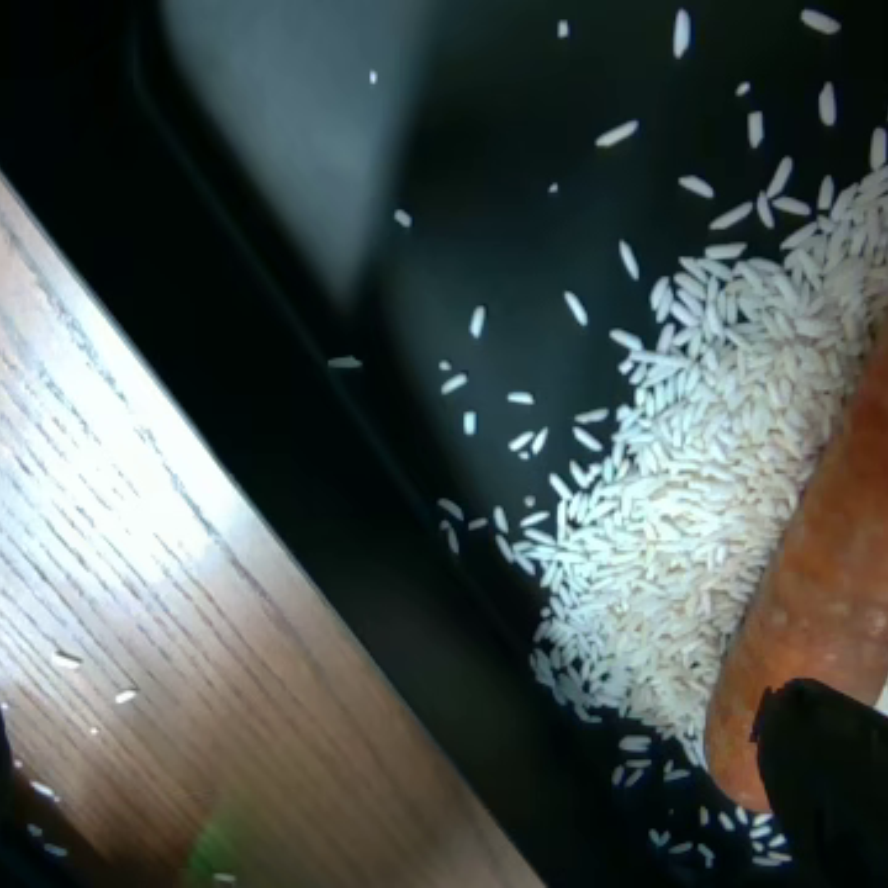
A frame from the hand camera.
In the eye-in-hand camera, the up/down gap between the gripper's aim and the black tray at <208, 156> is 2.2 inches up.
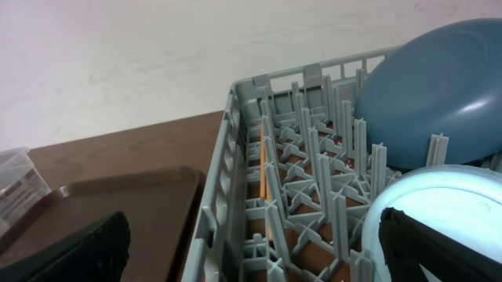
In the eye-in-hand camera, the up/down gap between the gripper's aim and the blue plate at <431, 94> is 0.3 inches up.
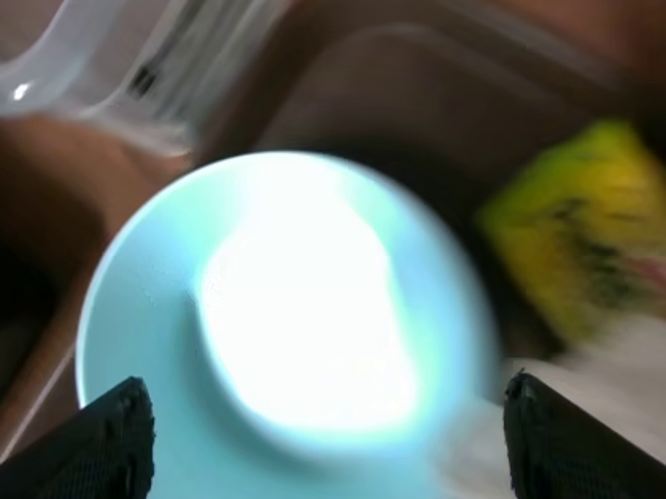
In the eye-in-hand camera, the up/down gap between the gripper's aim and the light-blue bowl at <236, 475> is 3.4 inches down.
